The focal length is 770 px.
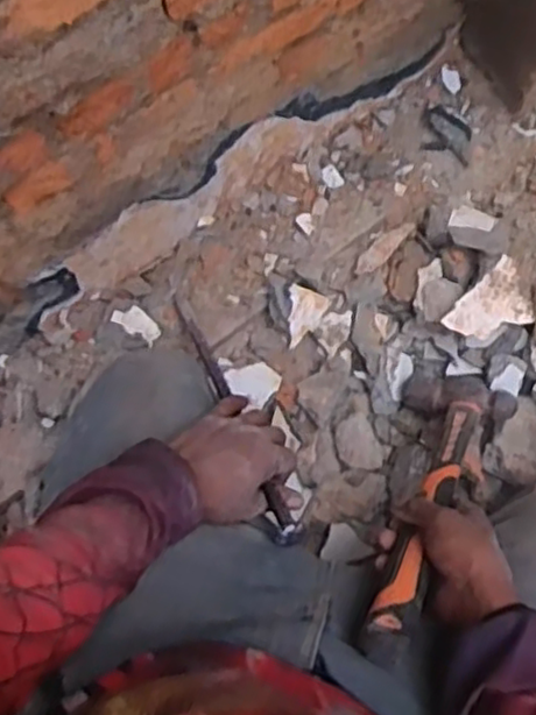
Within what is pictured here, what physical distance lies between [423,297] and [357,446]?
0.18m

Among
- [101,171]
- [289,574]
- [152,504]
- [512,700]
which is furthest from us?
[101,171]

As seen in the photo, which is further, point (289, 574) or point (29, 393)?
point (29, 393)

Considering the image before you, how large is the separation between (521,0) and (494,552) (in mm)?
530

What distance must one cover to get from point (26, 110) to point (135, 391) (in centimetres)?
25.9

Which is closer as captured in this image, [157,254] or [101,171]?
[101,171]

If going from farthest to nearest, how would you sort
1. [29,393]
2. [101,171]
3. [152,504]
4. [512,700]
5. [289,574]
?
[29,393]
[101,171]
[289,574]
[152,504]
[512,700]

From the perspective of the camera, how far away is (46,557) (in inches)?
20.48

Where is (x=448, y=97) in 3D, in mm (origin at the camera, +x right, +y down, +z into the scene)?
(218, -315, 907)

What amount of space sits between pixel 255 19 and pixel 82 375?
409 mm

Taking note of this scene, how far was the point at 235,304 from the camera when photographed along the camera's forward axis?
864mm

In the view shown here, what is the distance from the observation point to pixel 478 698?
518mm

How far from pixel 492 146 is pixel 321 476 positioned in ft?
1.44

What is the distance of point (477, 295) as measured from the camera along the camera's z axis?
809 millimetres

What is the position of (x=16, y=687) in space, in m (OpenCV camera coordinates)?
(-0.149, 0.196, 0.487)

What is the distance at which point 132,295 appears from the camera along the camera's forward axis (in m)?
0.87

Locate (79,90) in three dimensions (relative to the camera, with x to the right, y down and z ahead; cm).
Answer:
(-15.0, -21.3, 61.7)

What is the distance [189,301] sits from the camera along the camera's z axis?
0.86 m

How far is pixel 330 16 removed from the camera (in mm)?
743

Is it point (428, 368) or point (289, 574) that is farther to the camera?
point (428, 368)

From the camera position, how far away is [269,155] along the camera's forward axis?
2.785 ft

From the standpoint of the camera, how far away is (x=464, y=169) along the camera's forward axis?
894 millimetres

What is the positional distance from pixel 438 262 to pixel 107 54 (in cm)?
43.0
